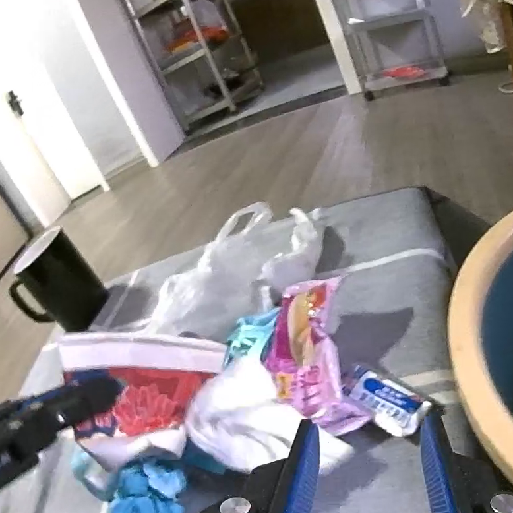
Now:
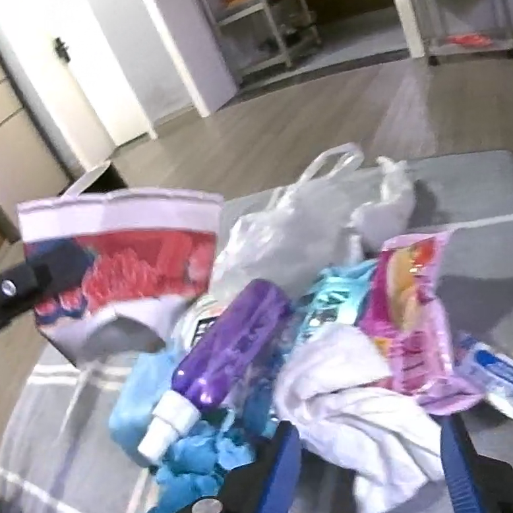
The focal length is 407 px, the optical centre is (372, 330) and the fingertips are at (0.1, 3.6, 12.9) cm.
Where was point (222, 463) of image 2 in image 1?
[155, 486]
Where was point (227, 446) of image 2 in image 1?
[158, 472]
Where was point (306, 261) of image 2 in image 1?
[226, 312]
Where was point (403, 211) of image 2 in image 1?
[310, 259]
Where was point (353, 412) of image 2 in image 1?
[258, 438]
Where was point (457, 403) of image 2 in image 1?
[348, 425]
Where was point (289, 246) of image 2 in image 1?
[209, 301]
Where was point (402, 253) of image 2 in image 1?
[301, 299]
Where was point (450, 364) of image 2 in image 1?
[339, 392]
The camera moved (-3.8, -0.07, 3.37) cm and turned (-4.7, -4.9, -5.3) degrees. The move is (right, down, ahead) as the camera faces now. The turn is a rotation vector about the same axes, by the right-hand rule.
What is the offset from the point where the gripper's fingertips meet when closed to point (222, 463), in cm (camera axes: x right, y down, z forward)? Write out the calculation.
Same point in image 1: (155, 486)
Lens distortion: too large to triangulate
Estimated depth ~ 17.5 cm
Right of the camera ~ -7.1 cm
Down from the camera ~ 6.3 cm
From the fingertips = (right, down, depth) - fingertips = (-7.1, 6.3, 17.5) - (0.1, 3.6, 12.9) = (-7.2, 2.7, 4.6) cm
If I closed now, would that point be between the fingertips? no
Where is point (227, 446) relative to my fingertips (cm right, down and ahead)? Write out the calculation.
Same point in image 1: (158, 472)
Lens distortion: too large to triangulate
Estimated depth ~ 18.1 cm
Right of the camera ~ -7.0 cm
Down from the camera ~ 5.6 cm
From the fingertips = (right, down, depth) - fingertips = (-7.0, 5.6, 18.1) - (0.1, 3.6, 12.9) = (-7.1, 2.0, 5.2) cm
If I closed now, would that point be between the fingertips? no
